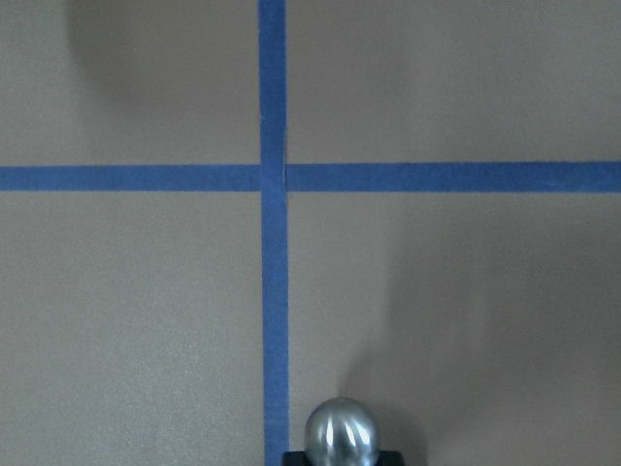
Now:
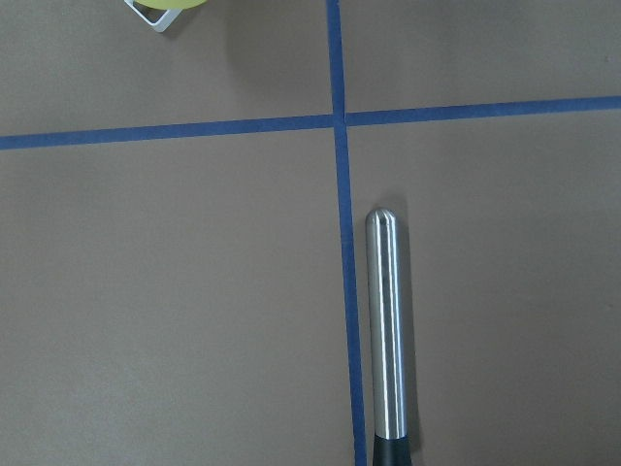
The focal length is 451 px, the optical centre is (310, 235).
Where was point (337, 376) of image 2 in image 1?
out of view
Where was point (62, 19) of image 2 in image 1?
out of view
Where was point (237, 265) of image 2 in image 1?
[78, 429]
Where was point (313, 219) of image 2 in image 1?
[214, 369]
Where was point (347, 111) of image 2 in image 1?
[290, 160]
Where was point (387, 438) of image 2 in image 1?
out of view
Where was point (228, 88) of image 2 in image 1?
[68, 104]
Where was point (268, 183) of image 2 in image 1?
[133, 288]
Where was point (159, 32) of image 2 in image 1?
out of view
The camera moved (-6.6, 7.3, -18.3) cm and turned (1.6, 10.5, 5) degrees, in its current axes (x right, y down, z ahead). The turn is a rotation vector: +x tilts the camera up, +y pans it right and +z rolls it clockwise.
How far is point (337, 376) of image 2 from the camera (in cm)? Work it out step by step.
In image 1: out of view, so can't triangulate
Estimated depth ≈ 35.9 cm
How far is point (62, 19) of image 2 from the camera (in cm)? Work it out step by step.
In image 1: out of view, so can't triangulate
Estimated depth ≈ 33.1 cm
